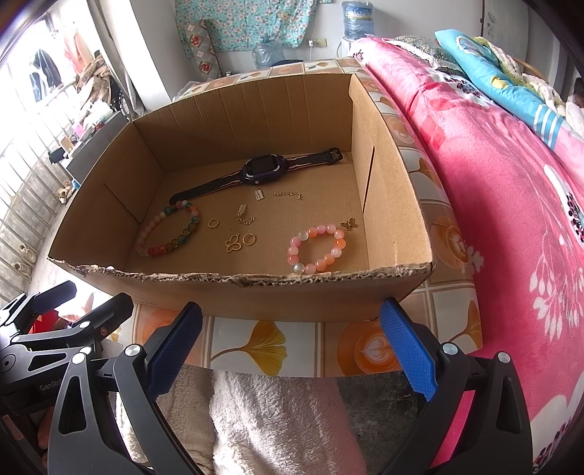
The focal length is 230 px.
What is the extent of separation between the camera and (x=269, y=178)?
0.259 m

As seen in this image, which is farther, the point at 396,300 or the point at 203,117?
the point at 203,117

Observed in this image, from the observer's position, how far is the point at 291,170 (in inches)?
10.66

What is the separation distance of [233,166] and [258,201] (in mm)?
82

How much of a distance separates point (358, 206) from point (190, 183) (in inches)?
9.00

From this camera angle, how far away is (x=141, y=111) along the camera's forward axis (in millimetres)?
1389

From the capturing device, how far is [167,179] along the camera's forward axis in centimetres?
30.8

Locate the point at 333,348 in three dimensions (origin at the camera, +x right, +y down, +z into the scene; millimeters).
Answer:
(36, 87, 167)

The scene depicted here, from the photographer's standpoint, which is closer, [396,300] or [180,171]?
[396,300]

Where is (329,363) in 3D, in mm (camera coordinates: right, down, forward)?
(32, 98, 161)

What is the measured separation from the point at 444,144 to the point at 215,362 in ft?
1.340

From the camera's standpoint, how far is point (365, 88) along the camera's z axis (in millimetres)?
153

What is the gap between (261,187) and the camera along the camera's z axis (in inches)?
10.38

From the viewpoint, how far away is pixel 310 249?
21.5 centimetres

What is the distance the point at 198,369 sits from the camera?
23.6 cm

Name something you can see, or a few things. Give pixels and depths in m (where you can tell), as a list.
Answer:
- small pink bead bracelet [317,246]
- gold butterfly charm [232,243]: 0.229 m
- large multicolour bead bracelet [168,228]
- open cardboard box [386,171]: 0.130 m
- dark watch [263,169]: 0.260 m
- pink bed [511,204]

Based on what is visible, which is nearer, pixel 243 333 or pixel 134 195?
pixel 243 333

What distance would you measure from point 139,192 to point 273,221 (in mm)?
206
